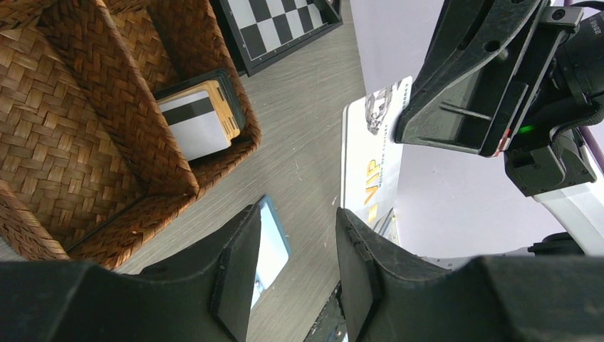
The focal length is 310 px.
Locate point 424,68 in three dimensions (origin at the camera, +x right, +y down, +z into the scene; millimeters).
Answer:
(73, -62, 183)

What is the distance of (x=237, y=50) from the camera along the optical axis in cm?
34.4

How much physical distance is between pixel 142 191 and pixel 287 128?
254 mm

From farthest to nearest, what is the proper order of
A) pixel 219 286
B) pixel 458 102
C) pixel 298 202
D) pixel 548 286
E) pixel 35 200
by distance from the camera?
pixel 298 202
pixel 35 200
pixel 458 102
pixel 219 286
pixel 548 286

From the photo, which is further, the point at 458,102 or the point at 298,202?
the point at 298,202

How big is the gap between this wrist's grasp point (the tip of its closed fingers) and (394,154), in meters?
0.065

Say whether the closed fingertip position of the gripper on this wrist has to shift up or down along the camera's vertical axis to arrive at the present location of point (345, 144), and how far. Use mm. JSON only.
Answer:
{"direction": "up", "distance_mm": 30}

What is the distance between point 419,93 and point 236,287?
0.137 meters

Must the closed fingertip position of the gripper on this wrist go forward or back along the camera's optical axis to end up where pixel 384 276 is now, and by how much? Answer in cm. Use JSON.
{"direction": "back", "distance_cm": 8.7}

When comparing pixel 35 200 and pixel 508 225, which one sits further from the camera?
pixel 508 225

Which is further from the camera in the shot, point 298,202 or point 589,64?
point 298,202

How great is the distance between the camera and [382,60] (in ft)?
2.472

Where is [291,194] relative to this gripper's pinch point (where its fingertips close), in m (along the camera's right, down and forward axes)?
(-0.013, 0.017, 0.338)

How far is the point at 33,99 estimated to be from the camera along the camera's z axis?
0.714 feet

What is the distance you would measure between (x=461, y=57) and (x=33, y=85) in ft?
0.942

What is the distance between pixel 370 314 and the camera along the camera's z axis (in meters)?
0.071

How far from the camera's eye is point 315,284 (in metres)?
0.540

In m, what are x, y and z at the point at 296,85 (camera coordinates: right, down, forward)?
(-0.009, -0.144, 0.511)

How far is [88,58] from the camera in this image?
0.218m

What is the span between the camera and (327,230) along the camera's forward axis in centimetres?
58.4

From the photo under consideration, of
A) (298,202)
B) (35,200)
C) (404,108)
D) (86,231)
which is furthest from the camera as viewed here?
(298,202)

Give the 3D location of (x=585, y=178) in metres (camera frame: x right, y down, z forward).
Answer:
(0.262, 0.006, 0.282)

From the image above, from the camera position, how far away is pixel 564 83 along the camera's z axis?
9.44 inches

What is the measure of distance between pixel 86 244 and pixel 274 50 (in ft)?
0.987

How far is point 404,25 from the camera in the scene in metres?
0.699

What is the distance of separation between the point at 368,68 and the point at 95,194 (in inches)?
26.96
